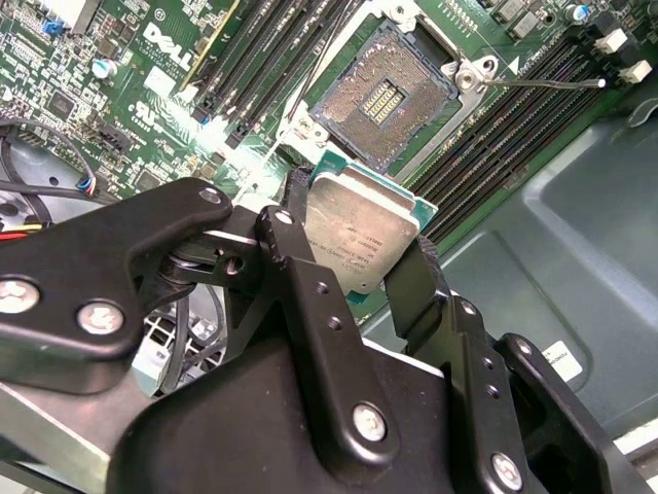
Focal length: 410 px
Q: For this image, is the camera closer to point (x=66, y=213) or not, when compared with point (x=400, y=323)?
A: no
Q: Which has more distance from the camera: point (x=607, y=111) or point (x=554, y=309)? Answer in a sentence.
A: That would be point (x=607, y=111).
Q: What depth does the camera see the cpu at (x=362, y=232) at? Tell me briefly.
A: Somewhere near 0.145 meters.
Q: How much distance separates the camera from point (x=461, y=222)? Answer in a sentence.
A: That's 0.239 meters.
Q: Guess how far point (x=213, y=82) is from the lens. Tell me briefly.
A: Maybe 0.207 meters.
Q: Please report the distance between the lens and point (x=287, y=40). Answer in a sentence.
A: It's roughly 0.197 meters from the lens.
